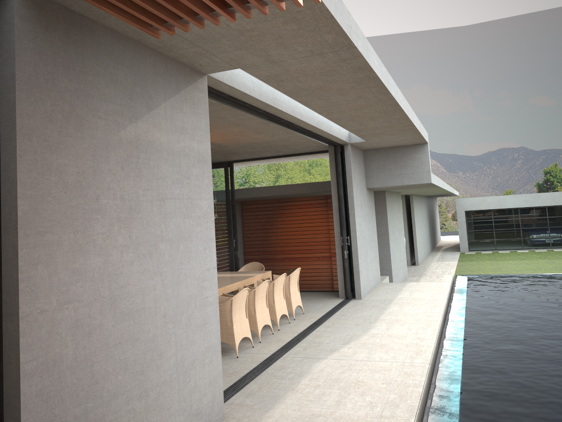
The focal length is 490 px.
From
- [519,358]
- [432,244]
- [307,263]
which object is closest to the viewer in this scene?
[519,358]

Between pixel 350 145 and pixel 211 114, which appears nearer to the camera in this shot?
pixel 211 114

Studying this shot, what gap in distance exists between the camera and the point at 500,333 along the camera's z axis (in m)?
7.10

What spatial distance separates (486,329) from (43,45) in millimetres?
6863

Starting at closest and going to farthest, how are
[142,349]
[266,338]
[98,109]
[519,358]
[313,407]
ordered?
1. [98,109]
2. [142,349]
3. [313,407]
4. [519,358]
5. [266,338]

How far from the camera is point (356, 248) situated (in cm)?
1039

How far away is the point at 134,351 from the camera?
3567 mm

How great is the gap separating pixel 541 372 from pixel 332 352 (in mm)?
2447

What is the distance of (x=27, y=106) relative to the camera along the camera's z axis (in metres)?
2.77

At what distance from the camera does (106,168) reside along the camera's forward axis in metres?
3.37

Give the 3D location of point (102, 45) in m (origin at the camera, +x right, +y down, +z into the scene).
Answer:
(-1.26, -1.16, 3.37)

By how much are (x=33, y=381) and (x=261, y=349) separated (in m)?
4.43

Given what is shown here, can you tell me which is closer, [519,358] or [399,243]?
[519,358]

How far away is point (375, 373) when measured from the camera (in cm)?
572

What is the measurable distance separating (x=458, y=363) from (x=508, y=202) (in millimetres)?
21376

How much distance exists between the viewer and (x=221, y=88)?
17.4 feet

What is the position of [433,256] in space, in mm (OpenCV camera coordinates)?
(7421, 2209, 24148)

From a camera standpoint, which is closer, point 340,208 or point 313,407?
point 313,407

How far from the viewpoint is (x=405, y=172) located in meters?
11.4

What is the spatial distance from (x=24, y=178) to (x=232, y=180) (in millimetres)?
9609

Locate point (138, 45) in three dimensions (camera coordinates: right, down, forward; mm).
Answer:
(-1116, -1292, 3751)

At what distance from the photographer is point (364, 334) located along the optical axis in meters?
7.51

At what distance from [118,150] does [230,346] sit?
4450mm
